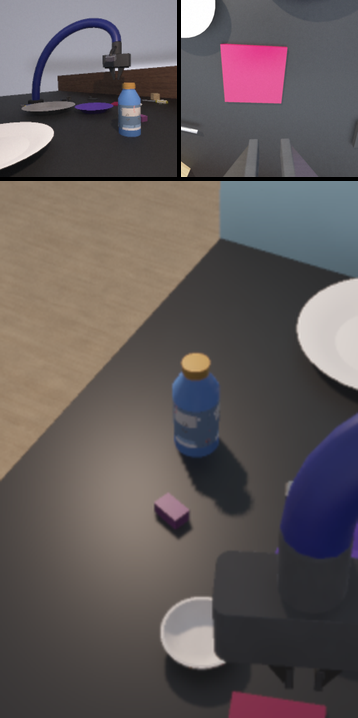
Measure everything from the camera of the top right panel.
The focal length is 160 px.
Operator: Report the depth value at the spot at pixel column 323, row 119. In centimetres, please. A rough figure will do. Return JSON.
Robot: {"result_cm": 27}
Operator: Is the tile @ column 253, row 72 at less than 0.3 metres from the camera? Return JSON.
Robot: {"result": true}
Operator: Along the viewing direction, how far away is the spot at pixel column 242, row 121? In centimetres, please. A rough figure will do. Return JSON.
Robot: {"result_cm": 26}
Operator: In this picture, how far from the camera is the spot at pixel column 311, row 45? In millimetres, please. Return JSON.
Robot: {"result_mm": 211}
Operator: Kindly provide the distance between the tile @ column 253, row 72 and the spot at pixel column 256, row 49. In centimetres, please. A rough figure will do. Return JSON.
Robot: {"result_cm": 3}
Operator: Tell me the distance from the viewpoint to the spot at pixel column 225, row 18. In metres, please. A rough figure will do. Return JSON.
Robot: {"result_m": 0.19}
